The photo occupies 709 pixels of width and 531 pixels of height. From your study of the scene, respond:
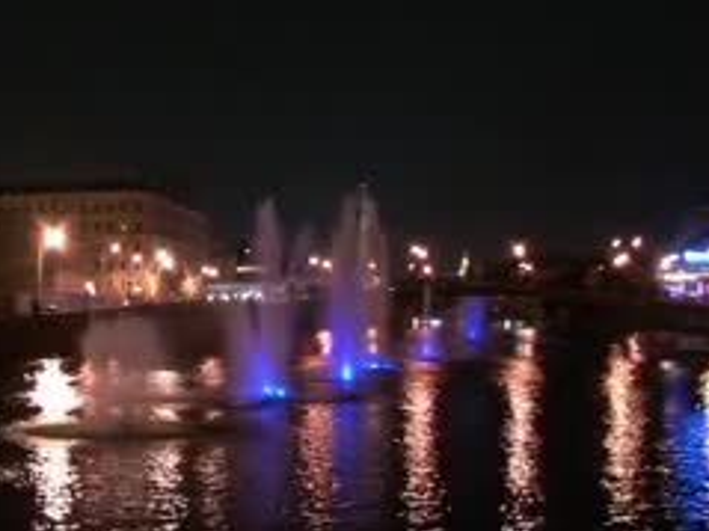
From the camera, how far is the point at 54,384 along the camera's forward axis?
7329 centimetres

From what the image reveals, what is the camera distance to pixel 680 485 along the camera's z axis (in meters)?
35.2

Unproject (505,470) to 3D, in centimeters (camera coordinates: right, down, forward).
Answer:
(346, 473, 3744)

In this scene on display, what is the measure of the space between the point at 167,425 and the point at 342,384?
2307cm

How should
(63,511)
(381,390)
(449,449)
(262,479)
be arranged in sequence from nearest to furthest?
(63,511) < (262,479) < (449,449) < (381,390)

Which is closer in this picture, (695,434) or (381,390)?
(695,434)

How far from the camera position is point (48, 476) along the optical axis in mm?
34602

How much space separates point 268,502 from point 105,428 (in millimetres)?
15790

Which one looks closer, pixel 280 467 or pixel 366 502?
pixel 366 502

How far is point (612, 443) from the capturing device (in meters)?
44.7

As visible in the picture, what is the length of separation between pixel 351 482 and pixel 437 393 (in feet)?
104

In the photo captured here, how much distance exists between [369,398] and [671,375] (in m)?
25.2

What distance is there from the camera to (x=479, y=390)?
68386mm

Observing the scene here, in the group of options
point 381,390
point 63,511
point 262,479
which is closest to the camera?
point 63,511

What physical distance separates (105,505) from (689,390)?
43.7 metres

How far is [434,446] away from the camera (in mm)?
42754

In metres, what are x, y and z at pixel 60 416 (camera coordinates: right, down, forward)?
(-9.65, 4.99, 51.90)

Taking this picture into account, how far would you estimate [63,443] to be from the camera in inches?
1651

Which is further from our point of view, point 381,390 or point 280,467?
point 381,390

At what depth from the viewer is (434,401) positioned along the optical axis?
6044cm

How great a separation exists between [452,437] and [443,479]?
33.8 ft

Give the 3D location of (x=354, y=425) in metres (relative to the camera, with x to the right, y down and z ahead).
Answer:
(-0.01, 4.89, 48.95)

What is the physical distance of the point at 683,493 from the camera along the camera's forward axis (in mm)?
33734
